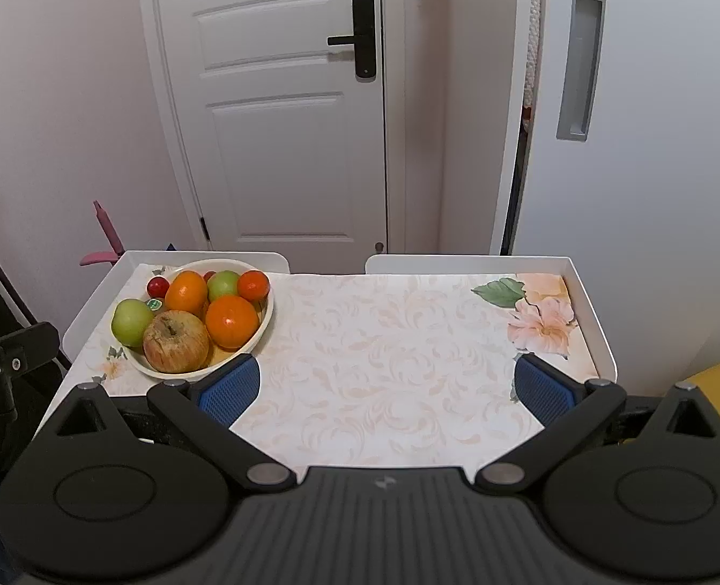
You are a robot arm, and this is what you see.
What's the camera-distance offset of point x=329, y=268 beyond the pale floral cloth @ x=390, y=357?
123.1cm
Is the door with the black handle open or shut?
The door with the black handle is shut.
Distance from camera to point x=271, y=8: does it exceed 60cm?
yes
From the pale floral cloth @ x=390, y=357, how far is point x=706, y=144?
57.1cm
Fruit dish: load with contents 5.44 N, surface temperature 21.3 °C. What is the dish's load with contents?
5.44 N
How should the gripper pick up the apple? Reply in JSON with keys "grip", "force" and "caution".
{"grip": "close around opposite sides from above", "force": "gentle", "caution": "avoid knocking the neighbouring pieces"}
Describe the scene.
A table covered with a pale floral surface holds a round dish of fruit at its left side, while the rest of the tabletop is mostly clear. Behind it are a white panelled door and, to the right, a large pale door with a recessed handle. A dark gripper with blue pads is in the foreground.
